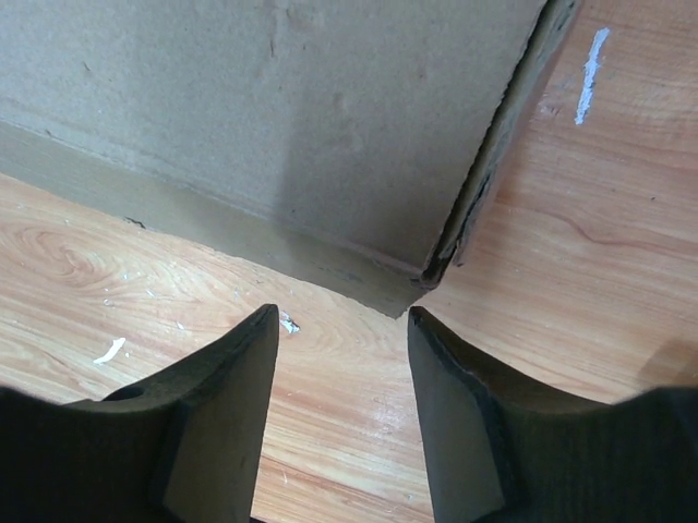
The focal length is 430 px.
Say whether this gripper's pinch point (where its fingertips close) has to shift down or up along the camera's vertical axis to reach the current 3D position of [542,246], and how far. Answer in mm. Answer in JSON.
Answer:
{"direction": "up", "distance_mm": 24}

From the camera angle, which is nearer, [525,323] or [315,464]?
[525,323]

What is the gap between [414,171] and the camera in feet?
0.26

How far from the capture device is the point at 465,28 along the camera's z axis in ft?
0.23

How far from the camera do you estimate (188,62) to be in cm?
8.0

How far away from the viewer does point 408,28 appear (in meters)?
0.07

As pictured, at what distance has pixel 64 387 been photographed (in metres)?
0.26

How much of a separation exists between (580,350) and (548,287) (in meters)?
0.03

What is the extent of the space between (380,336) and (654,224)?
4.23 inches

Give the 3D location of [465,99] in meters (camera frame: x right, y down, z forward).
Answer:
(0.020, -0.027, 0.073)

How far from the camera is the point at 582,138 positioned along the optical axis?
5.10 inches

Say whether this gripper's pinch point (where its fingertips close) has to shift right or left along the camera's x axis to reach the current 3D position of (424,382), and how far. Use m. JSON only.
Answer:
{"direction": "right", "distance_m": 0.027}

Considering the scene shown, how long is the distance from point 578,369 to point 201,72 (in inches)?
6.70

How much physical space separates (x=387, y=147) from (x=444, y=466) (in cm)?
6.9

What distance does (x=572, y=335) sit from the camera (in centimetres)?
16.2

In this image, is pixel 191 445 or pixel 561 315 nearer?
pixel 191 445

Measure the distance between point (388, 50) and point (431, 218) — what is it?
1.23 inches

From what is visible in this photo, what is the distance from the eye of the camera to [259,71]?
77 millimetres

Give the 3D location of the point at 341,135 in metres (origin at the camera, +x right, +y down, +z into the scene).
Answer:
(-0.001, -0.023, 0.079)

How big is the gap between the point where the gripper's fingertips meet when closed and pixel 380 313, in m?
0.04

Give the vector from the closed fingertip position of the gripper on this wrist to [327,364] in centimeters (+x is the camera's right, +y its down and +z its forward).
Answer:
(-0.2, 3.0, 4.9)

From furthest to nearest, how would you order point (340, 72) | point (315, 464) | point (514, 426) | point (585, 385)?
point (315, 464) > point (585, 385) > point (340, 72) > point (514, 426)

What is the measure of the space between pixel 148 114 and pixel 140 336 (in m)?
0.16

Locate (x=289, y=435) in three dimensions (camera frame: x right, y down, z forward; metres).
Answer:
(-0.031, 0.096, 0.229)

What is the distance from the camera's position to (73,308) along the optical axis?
220 millimetres

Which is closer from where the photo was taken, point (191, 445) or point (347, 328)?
point (191, 445)

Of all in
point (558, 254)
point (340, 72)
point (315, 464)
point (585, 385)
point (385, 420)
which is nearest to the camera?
point (340, 72)
